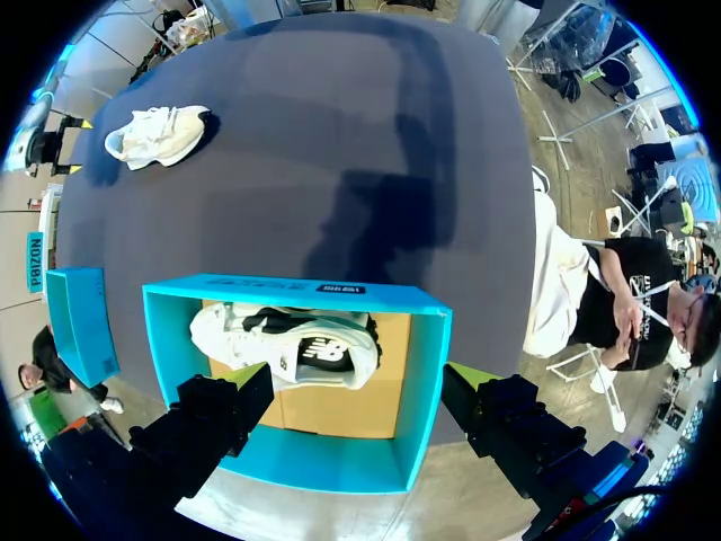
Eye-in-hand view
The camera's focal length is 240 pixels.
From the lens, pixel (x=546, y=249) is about 42 cm away.
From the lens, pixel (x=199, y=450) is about 4 cm away.
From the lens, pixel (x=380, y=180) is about 34 cm away.
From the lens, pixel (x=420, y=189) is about 34 cm away.
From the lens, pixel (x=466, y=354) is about 37 cm away.
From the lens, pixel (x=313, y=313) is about 31 cm away.
